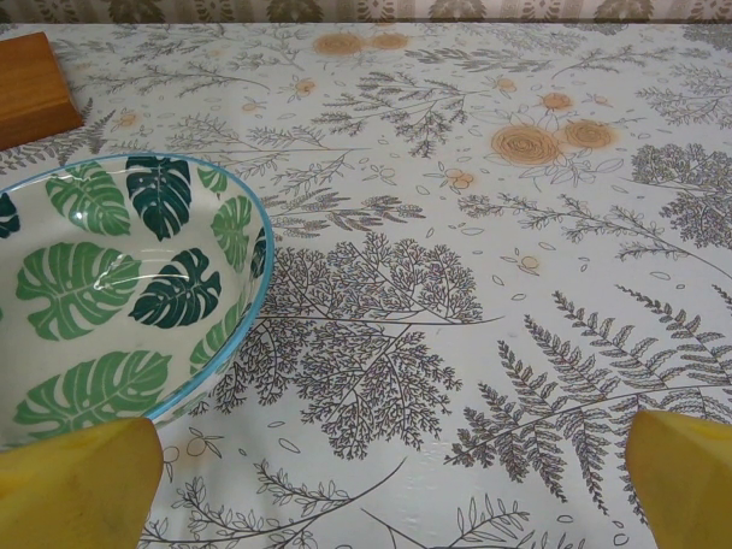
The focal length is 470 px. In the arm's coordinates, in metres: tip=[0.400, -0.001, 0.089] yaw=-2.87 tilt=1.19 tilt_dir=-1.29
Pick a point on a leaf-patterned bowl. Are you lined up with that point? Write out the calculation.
Leaf-patterned bowl: at (137, 257)
Where the gripper would land if it went straight down: (398, 532)
Gap right in the picture: about -0.109 m
Gap up in the picture: about 0.103 m
Picture right, in the arm's axes = (cos(yaw), sin(yaw)) = (cos(-2.87), sin(-2.87)) = (-0.963, -0.268)
Picture up, in the arm's axes = (-sin(yaw), cos(yaw)) = (0.268, -0.963)
Move = gap right * picture right + gap up * picture up = -0.109 * (-0.963, -0.268) + 0.103 * (0.268, -0.963) = (0.133, -0.070) m
Goal = tip + move = (0.400, -0.001) + (0.133, -0.070) = (0.533, -0.071) m
Distance to move = sqrt(0.133^2 + (-0.070)^2) = 0.150 m
Lined up (within 0.02 m)? 0.150 >= 0.02, so no
